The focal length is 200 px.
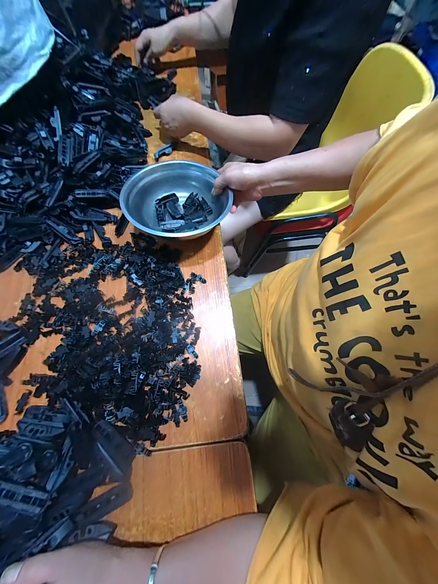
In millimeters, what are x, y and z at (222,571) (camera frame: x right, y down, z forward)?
(4, 317, 231)

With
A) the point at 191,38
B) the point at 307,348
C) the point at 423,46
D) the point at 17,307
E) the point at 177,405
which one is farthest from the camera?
the point at 423,46

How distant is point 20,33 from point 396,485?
2.598ft

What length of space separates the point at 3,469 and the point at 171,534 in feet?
0.82

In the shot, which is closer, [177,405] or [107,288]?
[177,405]

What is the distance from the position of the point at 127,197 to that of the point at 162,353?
0.983 ft

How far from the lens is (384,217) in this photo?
176mm

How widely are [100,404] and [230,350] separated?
8.74 inches

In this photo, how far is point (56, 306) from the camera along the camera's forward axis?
1.262 feet

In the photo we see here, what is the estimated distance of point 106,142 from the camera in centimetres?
47.9

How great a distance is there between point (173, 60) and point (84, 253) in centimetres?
73.6

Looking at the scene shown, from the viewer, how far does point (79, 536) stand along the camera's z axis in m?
0.26

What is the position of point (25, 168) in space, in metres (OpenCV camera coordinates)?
(-0.384, -0.245, 0.404)

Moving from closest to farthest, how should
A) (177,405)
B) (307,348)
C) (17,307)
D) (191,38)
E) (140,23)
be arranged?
(307,348) → (177,405) → (17,307) → (191,38) → (140,23)

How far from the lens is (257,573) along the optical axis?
0.693ft

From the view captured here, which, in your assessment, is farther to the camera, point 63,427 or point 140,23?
point 140,23

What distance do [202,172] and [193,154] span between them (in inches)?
5.33

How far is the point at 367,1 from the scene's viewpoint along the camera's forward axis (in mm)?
297

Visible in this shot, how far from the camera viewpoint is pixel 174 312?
37.3 cm

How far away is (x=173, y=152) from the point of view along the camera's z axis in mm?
524

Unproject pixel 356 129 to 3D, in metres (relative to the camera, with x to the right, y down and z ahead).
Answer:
(0.436, -0.516, 0.646)

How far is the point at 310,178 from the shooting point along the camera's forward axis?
1.186 feet

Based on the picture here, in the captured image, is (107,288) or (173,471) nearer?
(173,471)
